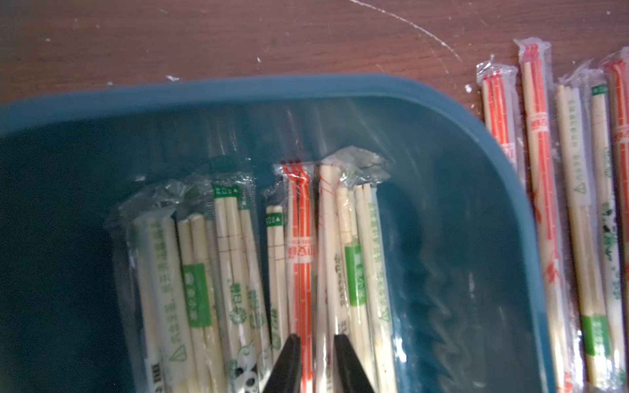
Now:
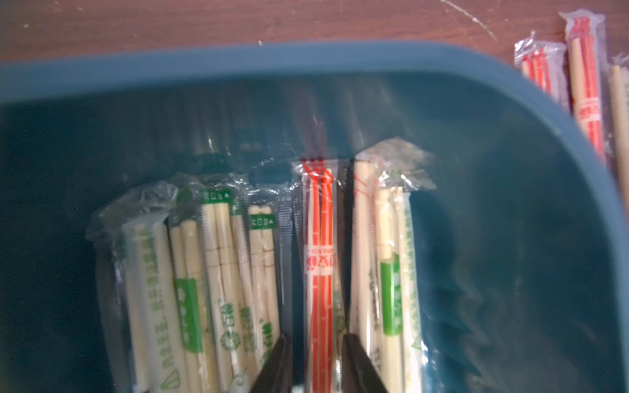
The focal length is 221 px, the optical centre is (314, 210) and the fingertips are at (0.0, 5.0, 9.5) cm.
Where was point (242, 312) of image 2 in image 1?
[249, 293]
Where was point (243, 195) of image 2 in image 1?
[250, 190]
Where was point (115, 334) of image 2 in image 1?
[129, 314]
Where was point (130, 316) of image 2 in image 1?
[142, 298]
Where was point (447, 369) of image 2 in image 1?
[418, 343]
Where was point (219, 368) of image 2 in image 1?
[229, 338]
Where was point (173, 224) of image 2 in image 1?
[180, 217]
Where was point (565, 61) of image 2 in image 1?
[518, 81]
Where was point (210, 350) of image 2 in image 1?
[217, 324]
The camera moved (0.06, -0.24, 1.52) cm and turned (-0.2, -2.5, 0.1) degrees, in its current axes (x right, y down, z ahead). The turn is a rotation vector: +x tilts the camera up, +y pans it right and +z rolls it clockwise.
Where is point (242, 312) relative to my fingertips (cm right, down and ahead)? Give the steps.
In image 1: (249, 293)
Lens distortion: small
Corrected for the turn = (249, 293) rotated by (0.2, 2.5, -0.1) degrees = (260, 291)
Shift in y = 291 − 312 = -21 px
Pixels from centre = 291 − 210 = 81 px
Depth = (focal length × move down − pixels from centre × move ahead) / shift = (221 × (-0.24) − 81 × 1.52) / (-21) = (-53.04 − 123.12) / (-21) = -176.16 / (-21) = 8.4 cm
Right of the camera ≈ -2.8 cm
Down from the camera ≈ 3.6 cm
Offset = (right, down, depth) − fingertips = (-2.8, 3.6, 8.4) − (0.0, 5.0, 9.5) = (-2.8, -1.4, -1.1) cm
If I closed now, would that point be between the fingertips? no
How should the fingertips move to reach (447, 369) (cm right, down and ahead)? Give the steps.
In image 1: (418, 343)
Lens distortion: small
Corrected for the turn = (418, 343) rotated by (0.2, 2.5, -0.1) degrees = (430, 345)
Shift in y = 345 − 369 = -24 px
Pixels from centre = 345 − 210 = 135 px
Depth = (focal length × move down − pixels from centre × move ahead) / shift = (221 × (-0.24) − 135 × 1.52) / (-24) = (-53.04 − 205.2) / (-24) = -258.24 / (-24) = 10.8 cm
Right of the camera ≈ 6.5 cm
Down from the camera ≈ 7.3 cm
Offset = (right, down, depth) − fingertips = (6.5, 7.3, 10.8) − (0.0, 5.0, 9.5) = (6.5, 2.3, 1.3) cm
If I closed now, would that point be between the fingertips? no
